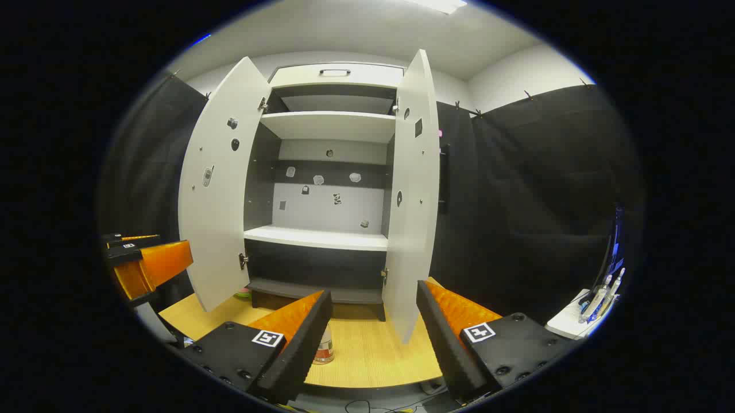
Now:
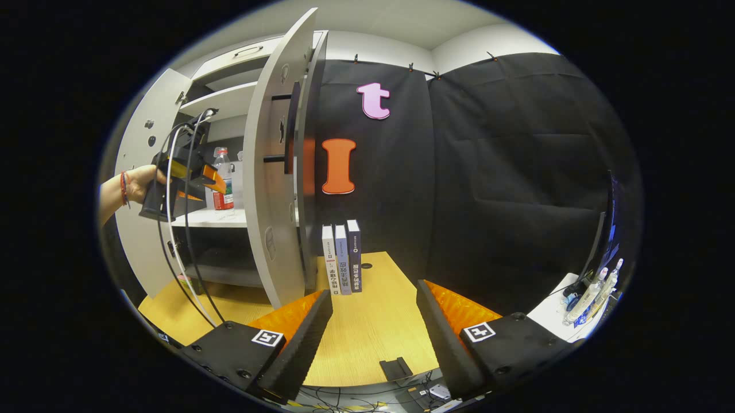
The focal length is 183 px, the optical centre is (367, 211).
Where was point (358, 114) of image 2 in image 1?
hidden
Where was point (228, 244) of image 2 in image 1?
[288, 261]
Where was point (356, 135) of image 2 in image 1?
hidden
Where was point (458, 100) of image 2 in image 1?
[499, 142]
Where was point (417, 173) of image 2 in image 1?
[463, 208]
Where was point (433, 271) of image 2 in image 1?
[469, 294]
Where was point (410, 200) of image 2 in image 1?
[457, 232]
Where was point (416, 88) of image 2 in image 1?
[463, 129]
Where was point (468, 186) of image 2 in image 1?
[505, 220]
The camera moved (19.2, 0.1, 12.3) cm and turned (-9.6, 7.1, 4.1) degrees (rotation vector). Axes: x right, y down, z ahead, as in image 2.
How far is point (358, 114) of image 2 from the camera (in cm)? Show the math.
Same point in image 1: hidden, so can't triangulate
Estimated depth ≈ 83.7 cm
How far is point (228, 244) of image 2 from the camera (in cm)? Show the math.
Same point in image 1: (288, 261)
Lens distortion: too large to triangulate
Estimated depth ≈ 67.0 cm
